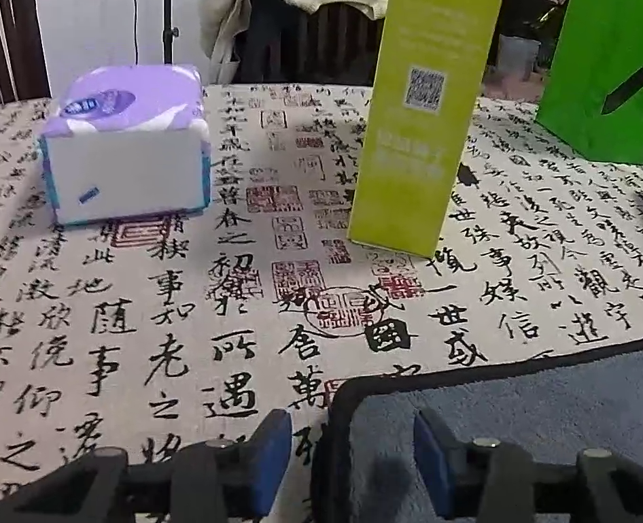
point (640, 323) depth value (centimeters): 25.3
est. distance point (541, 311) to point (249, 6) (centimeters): 107.1
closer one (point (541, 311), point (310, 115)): point (541, 311)
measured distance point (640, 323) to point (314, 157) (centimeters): 25.9
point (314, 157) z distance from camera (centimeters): 38.6
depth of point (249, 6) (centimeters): 107.7
